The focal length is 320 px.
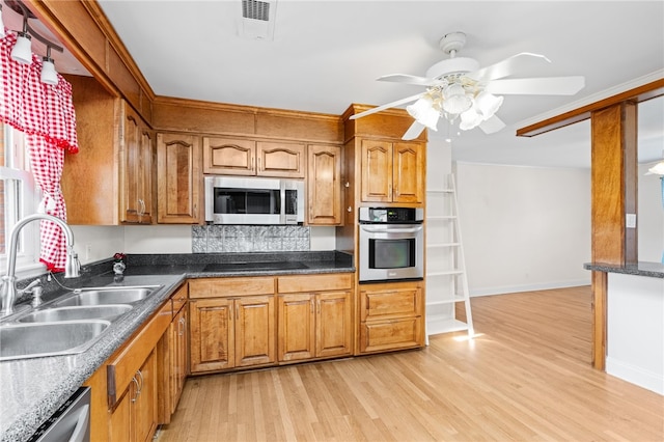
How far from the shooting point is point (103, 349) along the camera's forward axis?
1.09 m

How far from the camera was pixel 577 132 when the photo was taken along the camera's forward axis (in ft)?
13.0

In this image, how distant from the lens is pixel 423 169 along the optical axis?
3338 mm

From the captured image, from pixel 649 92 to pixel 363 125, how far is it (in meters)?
2.21

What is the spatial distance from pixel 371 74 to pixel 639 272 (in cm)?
254

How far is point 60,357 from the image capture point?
1.03 meters

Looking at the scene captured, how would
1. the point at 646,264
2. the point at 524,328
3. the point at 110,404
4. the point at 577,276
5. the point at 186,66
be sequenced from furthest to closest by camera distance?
the point at 577,276
the point at 524,328
the point at 646,264
the point at 186,66
the point at 110,404

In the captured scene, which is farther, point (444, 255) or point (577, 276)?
point (577, 276)

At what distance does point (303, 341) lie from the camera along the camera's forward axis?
292 centimetres

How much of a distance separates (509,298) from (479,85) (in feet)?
15.8

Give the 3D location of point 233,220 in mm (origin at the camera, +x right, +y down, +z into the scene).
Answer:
(-928, -5, 3027)

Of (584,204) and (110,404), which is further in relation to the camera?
(584,204)

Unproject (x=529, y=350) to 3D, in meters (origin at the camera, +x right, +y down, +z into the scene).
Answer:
(2.03, 1.33, 3.28)

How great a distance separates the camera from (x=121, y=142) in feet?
6.87

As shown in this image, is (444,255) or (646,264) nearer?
(646,264)

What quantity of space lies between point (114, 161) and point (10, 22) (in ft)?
2.66

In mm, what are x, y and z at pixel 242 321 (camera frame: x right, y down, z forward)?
(-774, 863, 2758)

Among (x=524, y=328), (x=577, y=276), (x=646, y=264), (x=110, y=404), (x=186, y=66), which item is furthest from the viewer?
(x=577, y=276)

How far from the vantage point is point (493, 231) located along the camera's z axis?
5820 millimetres

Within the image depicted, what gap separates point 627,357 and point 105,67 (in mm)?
4336

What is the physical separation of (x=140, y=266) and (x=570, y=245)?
7.58 m

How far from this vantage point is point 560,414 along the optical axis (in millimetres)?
2184

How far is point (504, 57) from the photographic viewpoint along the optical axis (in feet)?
7.13
